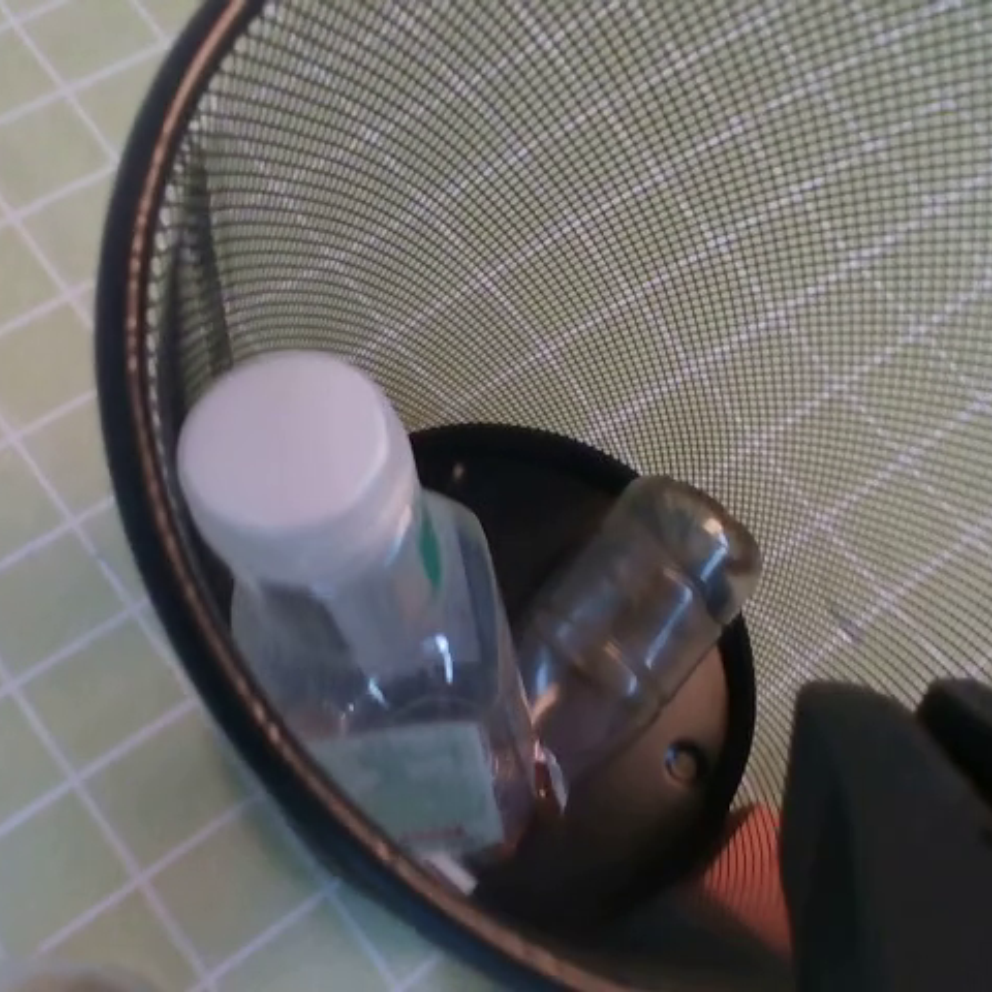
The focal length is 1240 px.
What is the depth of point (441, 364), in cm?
48.8
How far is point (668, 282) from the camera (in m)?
0.51
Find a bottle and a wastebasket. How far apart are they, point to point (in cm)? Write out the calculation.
Bottle: pixel (618, 631), depth: about 40.6 cm
Wastebasket: pixel (765, 253), depth: about 52.4 cm
Offset across the image: about 16.7 cm
Depth offset = 52.4 - 40.6 = 11.8 cm
Distance = sqrt(offset across the image^2 + depth offset^2) = sqrt(16.7^2 + 11.8^2) = 20.4 cm
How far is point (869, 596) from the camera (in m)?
0.47
